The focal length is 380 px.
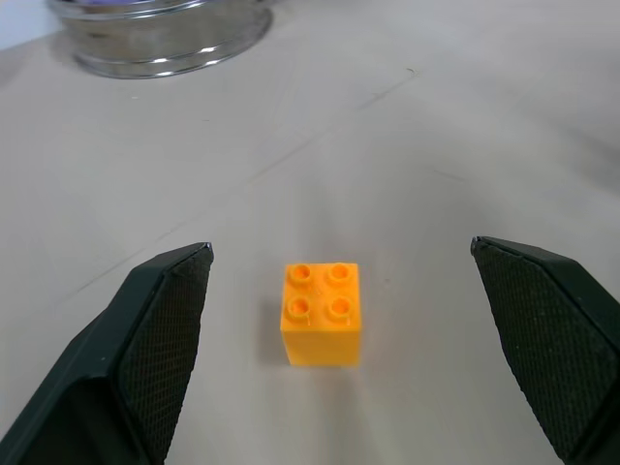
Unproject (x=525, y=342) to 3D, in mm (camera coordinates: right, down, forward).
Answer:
(44, 22, 77)

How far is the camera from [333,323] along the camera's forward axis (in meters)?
0.14

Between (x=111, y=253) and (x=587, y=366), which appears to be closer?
(x=587, y=366)

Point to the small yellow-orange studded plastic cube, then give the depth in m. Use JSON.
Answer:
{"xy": [322, 312], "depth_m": 0.147}

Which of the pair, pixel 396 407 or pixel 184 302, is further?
pixel 396 407

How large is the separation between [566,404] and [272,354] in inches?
5.10

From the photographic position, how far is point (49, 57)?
0.40m

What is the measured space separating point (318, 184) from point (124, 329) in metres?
0.20

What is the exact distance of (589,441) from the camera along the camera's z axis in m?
0.06

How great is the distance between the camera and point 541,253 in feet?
0.26

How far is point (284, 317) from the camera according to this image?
5.77 inches

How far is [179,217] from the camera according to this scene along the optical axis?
9.50 inches

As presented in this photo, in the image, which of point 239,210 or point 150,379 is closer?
point 150,379

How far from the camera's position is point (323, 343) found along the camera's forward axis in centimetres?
15.1

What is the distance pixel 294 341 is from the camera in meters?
0.15

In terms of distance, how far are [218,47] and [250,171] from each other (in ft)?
0.58

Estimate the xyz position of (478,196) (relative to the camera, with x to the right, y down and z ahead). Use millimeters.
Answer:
(101, -23, 228)

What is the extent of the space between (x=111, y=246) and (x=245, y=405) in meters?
0.13
